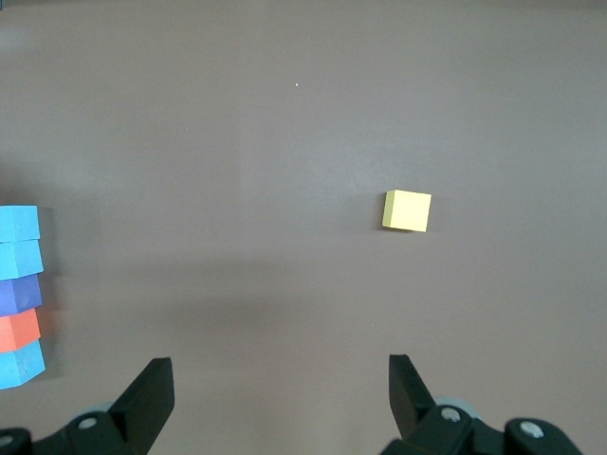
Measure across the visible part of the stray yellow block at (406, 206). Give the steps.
Real span ≈ 6.0 cm
Opposite edges: (404, 228), (409, 192)
Span in pixels = √((409 − 404)² + (228 − 192)²) = 36 px
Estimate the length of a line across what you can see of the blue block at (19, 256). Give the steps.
Real span ≈ 5.6 cm
Opposite edges: (18, 242), (22, 276)
Span in pixels = √((22 − 18)² + (276 − 242)²) = 34 px
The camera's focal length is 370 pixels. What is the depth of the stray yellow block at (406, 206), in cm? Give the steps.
Distance = focal length × real span / span in pixels = 370 × 6.0 / 36 = 61.7 cm
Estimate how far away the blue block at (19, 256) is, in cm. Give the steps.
Distance = focal length × real span / span in pixels = 370 × 5.6 / 34 = 60.9 cm
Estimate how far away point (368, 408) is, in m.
0.682
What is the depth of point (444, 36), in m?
0.634
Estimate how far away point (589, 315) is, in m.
0.674
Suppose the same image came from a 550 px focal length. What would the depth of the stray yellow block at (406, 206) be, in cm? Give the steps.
Distance = focal length × real span / span in pixels = 550 × 6.0 / 36 = 91.7 cm
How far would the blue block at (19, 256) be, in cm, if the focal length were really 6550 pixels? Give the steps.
Distance = focal length × real span / span in pixels = 6550 × 5.6 / 34 = 1078.8 cm
